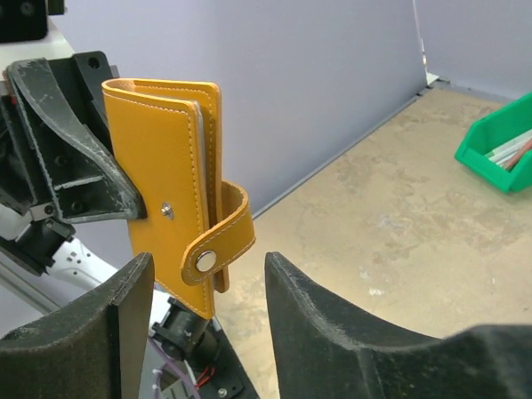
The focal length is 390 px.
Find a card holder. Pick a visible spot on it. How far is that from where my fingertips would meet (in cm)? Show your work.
Where the fingertips would meet: at (208, 259), depth ≈ 15.0 cm
Card holder: at (196, 233), depth ≈ 16.9 cm
Ahead = object depth − fingertip depth = 16.9 − 15.0 = 1.9 cm
Right of the fingertips ≈ -0.6 cm
Down from the fingertips ≈ -0.9 cm
Distance = √(ahead² + right² + down²) = √(1.9² + (-0.6)² + (-0.9)²) = 2.2 cm
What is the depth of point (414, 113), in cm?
85.6
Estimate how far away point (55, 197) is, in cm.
23.9
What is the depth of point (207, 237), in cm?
15.9
